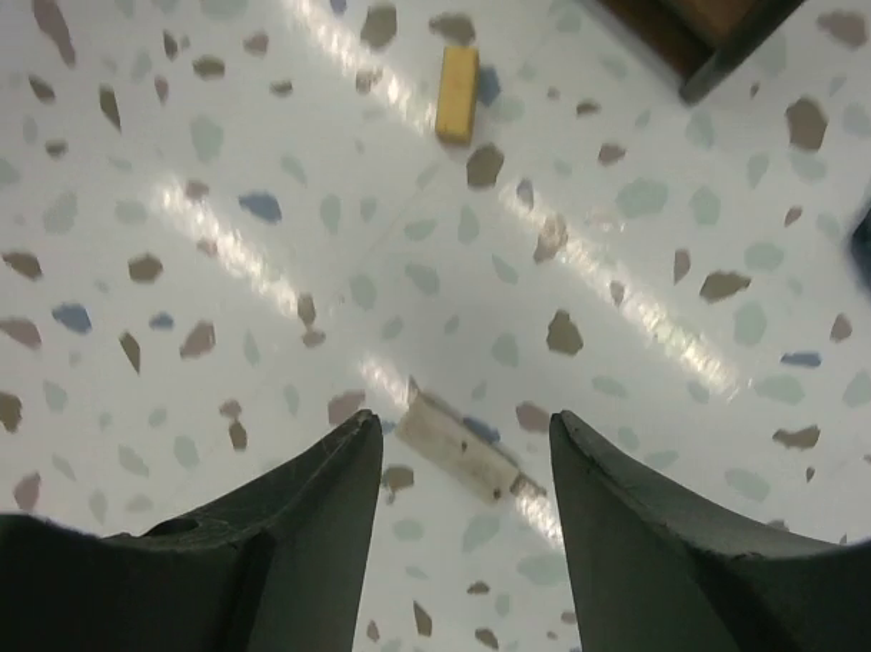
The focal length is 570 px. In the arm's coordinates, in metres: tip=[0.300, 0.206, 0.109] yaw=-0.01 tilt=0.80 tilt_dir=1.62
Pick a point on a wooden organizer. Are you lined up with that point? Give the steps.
Wooden organizer: pixel (704, 36)
Where the gripper would land if lowered vertically: (480, 375)
Error right in the picture ≈ 0.078 m
Error up in the picture ≈ 0.121 m
Picture right, in the arm's axes = (cos(yaw), sin(yaw)) = (cos(-0.01), sin(-0.01)) = (1.000, -0.010)
Picture up, in the arm's axes = (-sin(yaw), cos(yaw)) = (0.010, 1.000)
Move = error right × picture right + error up × picture up = 0.078 × (1.000, -0.010) + 0.121 × (0.010, 1.000) = (0.079, 0.120) m
Target = tip + move = (0.300, 0.206) + (0.079, 0.120) = (0.379, 0.326) m
Length of the move = √(0.079² + 0.120²) = 0.144 m
Lined up (within 0.02 m)? 0.144 ≥ 0.02, so no
